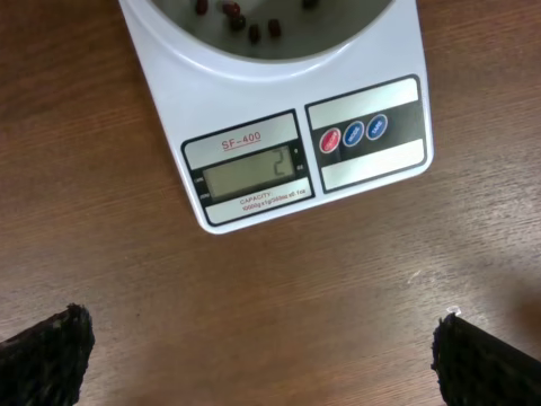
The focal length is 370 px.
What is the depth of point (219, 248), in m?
0.248
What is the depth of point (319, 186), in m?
0.227
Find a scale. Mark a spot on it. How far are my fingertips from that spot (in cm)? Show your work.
Where the fingertips would meet: pixel (266, 333), depth ≈ 9.5 cm
Scale: pixel (295, 112), depth ≈ 20.8 cm
Forward = object depth - fingertip depth = 20.8 - 9.5 = 11.3 cm
Right of the fingertips ≈ 1.5 cm
Down from the fingertips ≈ -8.6 cm
Straight-line distance = sqrt(forward^2 + right^2 + down^2) = sqrt(11.3^2 + 1.5^2 + (-8.6)^2) = 14.3 cm
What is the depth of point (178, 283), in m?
0.251
